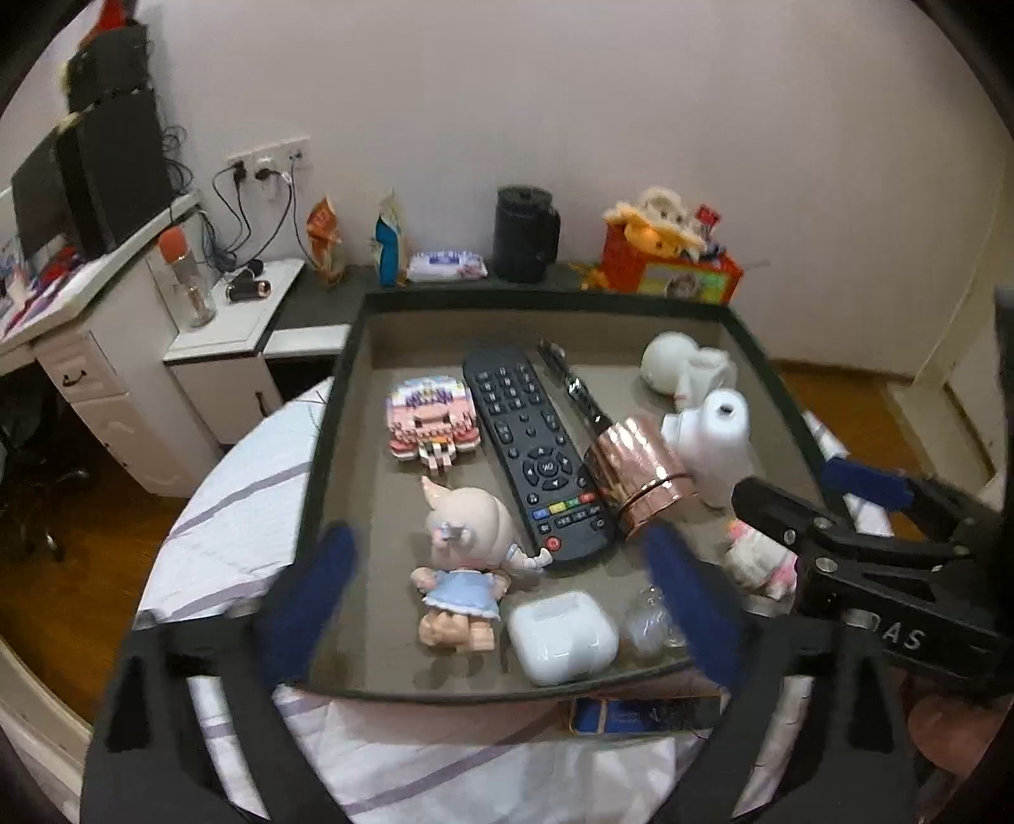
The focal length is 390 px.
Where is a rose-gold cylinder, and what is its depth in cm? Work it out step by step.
Position in the image: (632, 464)
Edge pixels: (600, 493), (669, 449)
Size in the image = √((669 - 600)² + (493 - 449)²) = 82 px
True size ≈ 4.2 cm
Depth = focal length · true size / size in the image = 390 · 4.2 / 82 = 20.0 cm
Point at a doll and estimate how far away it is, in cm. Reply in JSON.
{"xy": [469, 525], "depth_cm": 15.9}
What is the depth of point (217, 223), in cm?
79.0
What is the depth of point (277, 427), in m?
0.24
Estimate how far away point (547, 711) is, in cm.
14.0
